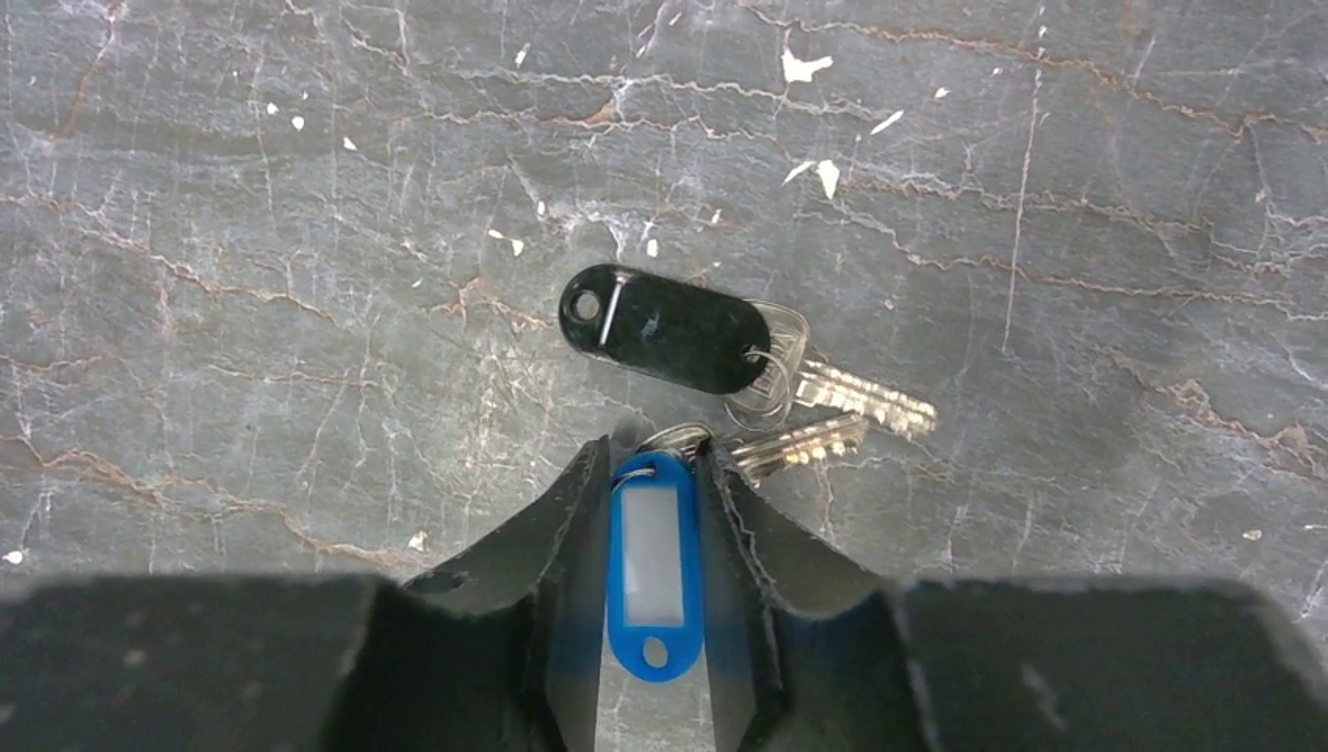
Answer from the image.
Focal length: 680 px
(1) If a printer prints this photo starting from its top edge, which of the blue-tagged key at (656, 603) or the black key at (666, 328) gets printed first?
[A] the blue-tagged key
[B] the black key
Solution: B
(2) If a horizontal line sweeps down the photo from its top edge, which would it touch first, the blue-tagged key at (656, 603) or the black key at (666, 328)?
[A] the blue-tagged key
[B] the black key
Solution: B
